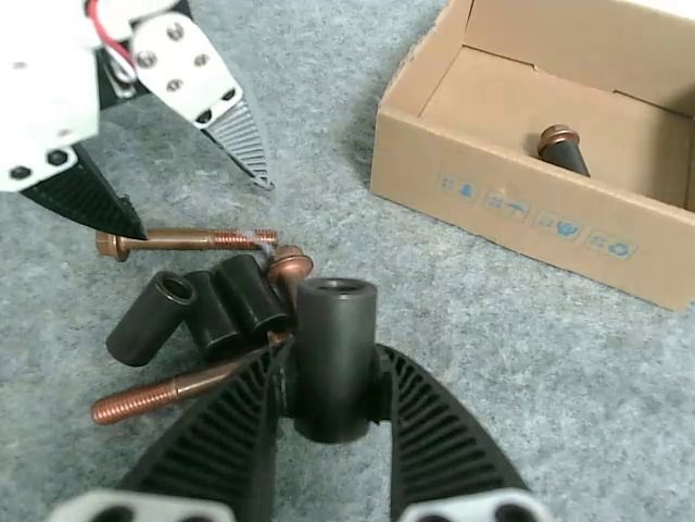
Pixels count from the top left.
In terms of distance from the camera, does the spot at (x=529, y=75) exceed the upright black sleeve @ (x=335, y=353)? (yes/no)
yes
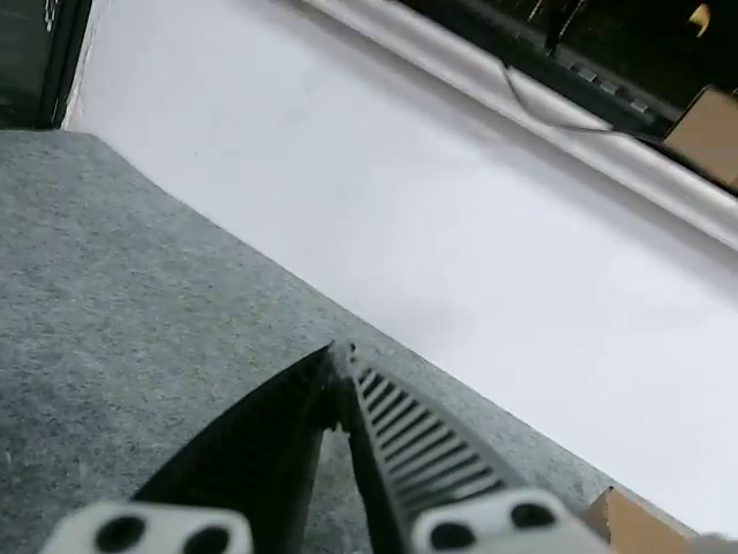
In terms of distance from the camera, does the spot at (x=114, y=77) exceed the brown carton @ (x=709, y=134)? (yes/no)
yes
